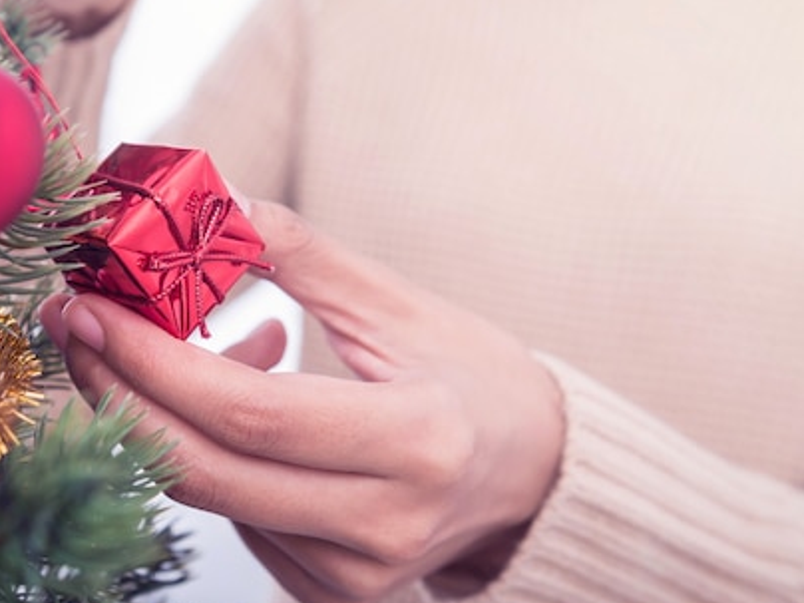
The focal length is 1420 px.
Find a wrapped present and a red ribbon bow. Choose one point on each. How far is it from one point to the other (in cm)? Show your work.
Wrapped present: at (164, 237), depth: about 28.9 cm
Red ribbon bow: at (190, 245), depth: about 29.6 cm
Difference in the image plane: about 0.5 cm
Depth difference = 29.6 - 28.9 = 0.7 cm
Total distance = sqrt(difference in the image plane^2 + depth difference^2) = sqrt(0.5^2 + 0.7^2) = 0.9 cm
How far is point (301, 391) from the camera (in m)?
0.323
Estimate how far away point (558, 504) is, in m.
0.416
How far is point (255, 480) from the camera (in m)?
0.327
